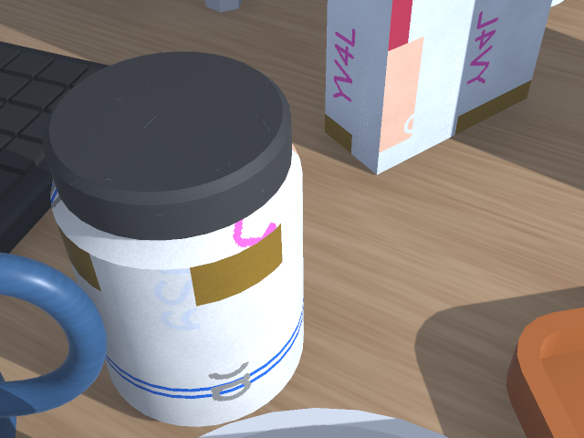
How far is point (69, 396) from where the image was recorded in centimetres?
19.8

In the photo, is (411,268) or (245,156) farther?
(411,268)

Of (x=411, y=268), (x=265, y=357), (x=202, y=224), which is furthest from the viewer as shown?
(x=411, y=268)

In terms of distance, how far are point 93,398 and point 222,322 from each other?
0.238ft

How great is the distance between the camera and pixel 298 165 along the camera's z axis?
0.617ft

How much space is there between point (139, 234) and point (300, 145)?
16.6 cm

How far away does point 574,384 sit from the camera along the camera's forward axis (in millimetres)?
226

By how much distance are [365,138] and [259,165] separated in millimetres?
143

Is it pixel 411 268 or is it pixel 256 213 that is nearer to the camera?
pixel 256 213

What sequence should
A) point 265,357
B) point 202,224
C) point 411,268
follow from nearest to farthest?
point 202,224 → point 265,357 → point 411,268

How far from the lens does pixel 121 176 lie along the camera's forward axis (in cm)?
15.7

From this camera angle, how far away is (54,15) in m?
0.403

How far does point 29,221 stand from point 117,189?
0.140 m

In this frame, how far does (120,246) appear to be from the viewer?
165mm

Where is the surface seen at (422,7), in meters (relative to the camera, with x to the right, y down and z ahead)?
(0.047, -0.076, 0.256)

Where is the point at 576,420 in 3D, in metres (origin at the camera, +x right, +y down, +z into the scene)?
(0.086, 0.061, 0.217)

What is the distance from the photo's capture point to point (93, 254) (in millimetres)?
167

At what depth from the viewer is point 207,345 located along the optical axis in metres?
0.186

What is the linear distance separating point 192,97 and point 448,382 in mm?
124

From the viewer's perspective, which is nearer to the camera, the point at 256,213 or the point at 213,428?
the point at 256,213

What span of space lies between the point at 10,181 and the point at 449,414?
184 millimetres

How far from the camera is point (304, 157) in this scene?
0.311m

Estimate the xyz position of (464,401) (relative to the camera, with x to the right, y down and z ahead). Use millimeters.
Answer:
(54, 57, 225)
